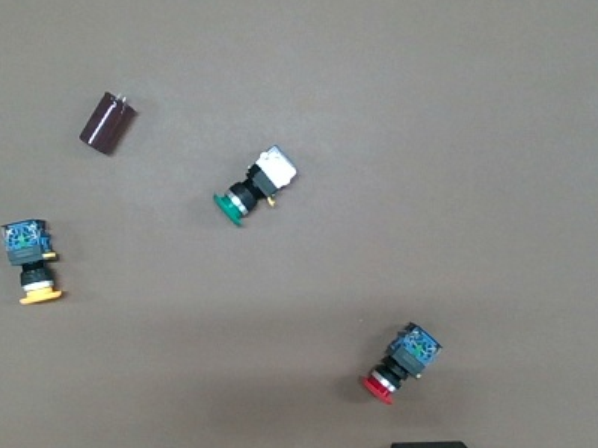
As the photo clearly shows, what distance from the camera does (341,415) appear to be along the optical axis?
0.578 m

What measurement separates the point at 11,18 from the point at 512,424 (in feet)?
2.087

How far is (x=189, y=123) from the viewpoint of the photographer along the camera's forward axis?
1.842ft

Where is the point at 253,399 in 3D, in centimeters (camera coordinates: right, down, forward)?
(-4.6, 17.8, 57.3)

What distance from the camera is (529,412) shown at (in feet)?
1.930

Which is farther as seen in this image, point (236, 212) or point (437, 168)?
point (437, 168)

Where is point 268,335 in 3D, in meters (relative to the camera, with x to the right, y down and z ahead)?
(-0.031, 0.112, 0.572)

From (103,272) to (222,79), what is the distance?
0.220m

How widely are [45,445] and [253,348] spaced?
23.9 cm

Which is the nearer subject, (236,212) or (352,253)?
(236,212)

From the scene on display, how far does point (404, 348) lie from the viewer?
0.553 meters

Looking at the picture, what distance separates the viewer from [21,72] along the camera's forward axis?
55.1 centimetres

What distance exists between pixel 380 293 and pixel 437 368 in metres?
0.097

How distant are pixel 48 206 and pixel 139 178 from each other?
0.095 meters

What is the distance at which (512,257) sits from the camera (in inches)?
22.94

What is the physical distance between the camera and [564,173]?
0.583 metres

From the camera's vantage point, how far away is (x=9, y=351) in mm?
558

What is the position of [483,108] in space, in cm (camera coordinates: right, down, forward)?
(17.6, -11.0, 57.7)

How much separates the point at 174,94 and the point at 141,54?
0.160 feet

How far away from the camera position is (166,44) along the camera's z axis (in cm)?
55.8

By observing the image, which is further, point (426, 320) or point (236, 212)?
point (426, 320)
